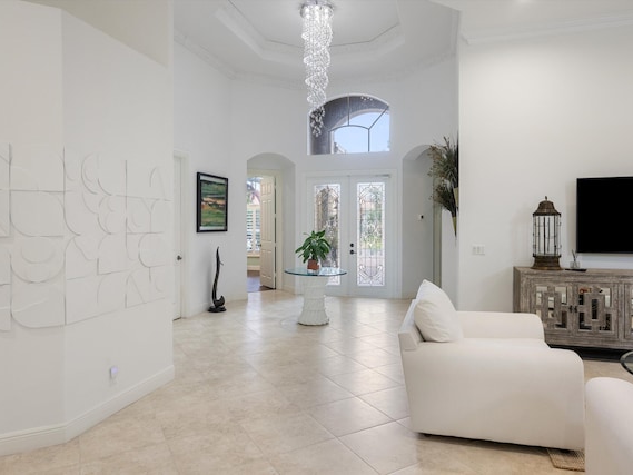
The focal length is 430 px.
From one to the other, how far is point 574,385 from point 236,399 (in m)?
2.25

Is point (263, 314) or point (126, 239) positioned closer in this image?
point (126, 239)

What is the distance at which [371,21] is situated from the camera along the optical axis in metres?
5.99

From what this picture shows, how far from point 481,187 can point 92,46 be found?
3.82 meters

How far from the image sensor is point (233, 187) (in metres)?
7.14

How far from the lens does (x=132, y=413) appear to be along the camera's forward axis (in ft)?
10.0

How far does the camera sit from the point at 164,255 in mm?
3535

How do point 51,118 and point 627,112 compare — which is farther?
point 627,112

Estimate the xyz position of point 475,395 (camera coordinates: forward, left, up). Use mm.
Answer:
(2486, -911, -905)

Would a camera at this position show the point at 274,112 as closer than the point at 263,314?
No

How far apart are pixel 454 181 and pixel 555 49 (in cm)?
167

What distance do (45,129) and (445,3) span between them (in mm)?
3673

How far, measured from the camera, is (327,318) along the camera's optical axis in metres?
5.79

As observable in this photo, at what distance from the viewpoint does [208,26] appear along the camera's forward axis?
5537 mm

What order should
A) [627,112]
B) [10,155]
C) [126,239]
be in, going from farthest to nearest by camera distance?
[627,112] > [126,239] > [10,155]

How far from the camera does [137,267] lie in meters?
3.25

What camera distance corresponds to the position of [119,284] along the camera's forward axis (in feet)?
10.1

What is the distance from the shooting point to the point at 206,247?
6.43 m

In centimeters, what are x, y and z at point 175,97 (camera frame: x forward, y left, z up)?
(556, 181, 180)

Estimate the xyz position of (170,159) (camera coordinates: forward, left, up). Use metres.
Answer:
(3.60, 1.21, 0.65)

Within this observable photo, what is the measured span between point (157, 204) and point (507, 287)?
362cm

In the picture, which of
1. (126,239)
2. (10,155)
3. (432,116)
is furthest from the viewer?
(432,116)

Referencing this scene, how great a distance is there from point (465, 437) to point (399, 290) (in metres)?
4.97
